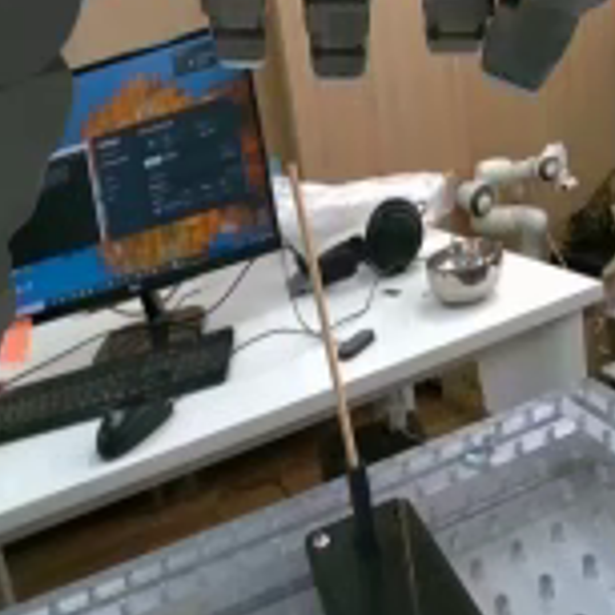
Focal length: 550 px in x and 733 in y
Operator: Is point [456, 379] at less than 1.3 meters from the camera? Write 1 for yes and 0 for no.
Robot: 0
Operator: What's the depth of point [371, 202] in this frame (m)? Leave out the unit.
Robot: 1.12
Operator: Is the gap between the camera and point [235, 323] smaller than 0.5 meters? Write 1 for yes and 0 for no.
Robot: 0
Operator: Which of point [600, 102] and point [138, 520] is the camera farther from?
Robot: point [600, 102]
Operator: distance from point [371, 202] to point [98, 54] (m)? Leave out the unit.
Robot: 1.86
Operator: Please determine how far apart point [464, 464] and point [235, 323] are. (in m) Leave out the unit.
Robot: 0.66
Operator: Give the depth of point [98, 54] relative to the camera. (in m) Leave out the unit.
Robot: 2.45
